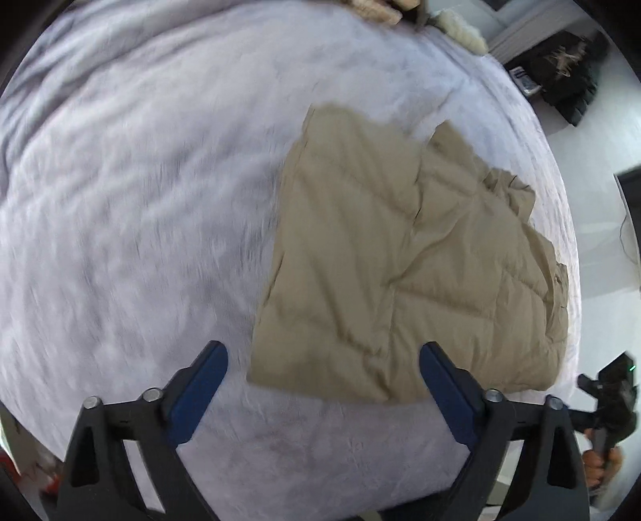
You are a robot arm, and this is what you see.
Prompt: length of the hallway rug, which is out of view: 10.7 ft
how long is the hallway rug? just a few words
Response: 10.7 ft long

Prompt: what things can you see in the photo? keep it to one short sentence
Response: a tan puffy garment on a fuzzy pale cover, two dark gripper jaws, a hand holding a black device, and some dark items on the floor.

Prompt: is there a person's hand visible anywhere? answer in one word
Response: yes

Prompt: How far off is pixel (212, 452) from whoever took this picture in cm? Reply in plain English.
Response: It's roughly 16.1 centimeters from the lens.

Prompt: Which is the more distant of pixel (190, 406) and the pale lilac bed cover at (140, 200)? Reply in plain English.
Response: The pale lilac bed cover at (140, 200) is further away.

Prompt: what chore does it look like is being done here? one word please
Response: folding

